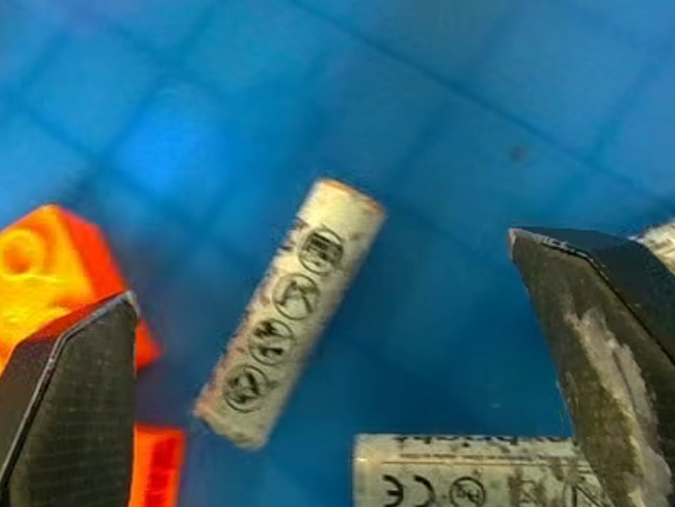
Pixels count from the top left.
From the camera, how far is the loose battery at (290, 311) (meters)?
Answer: 0.117 meters
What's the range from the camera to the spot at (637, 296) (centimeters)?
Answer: 7.6 centimeters
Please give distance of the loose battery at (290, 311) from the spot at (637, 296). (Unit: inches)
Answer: 2.3 inches
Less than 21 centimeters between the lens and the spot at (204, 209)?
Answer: Yes
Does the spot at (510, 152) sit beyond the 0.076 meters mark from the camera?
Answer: Yes
